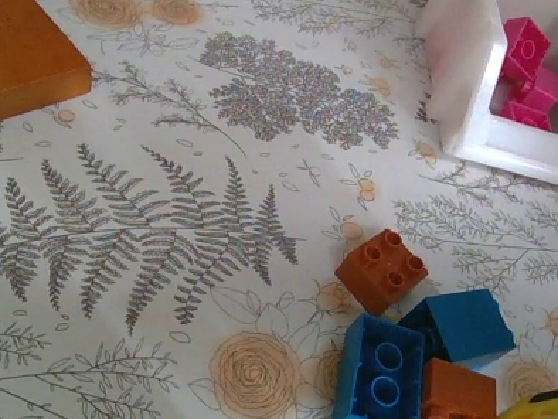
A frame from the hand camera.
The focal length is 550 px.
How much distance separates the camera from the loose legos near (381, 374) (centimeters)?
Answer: About 23.0 cm from the camera.
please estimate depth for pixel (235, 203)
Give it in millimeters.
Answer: I'd say 286 mm.
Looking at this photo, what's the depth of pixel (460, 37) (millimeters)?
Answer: About 353 mm.
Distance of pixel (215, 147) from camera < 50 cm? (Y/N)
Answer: Y.
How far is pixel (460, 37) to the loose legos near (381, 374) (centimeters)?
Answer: It comes to 23.0 cm.
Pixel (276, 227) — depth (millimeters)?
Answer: Looks like 285 mm.
